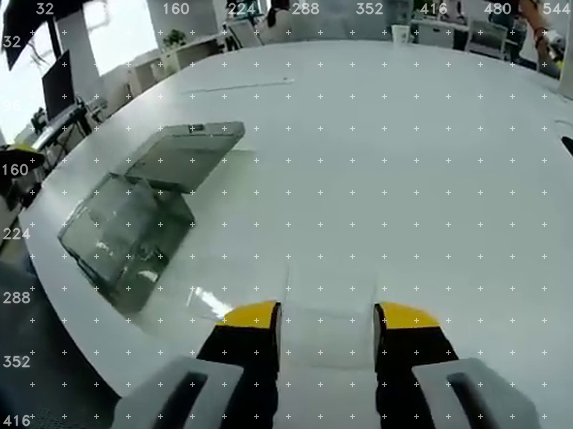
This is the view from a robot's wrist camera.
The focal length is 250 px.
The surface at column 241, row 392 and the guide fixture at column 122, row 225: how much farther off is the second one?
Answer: Approximately 15.3 cm.
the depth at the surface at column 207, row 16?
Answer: Approximately 420.4 cm.
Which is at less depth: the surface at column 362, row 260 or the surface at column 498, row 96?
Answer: The surface at column 362, row 260.
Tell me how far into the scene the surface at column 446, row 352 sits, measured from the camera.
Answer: Approximately 5.9 cm.
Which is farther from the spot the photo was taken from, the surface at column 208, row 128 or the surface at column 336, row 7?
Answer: The surface at column 336, row 7.
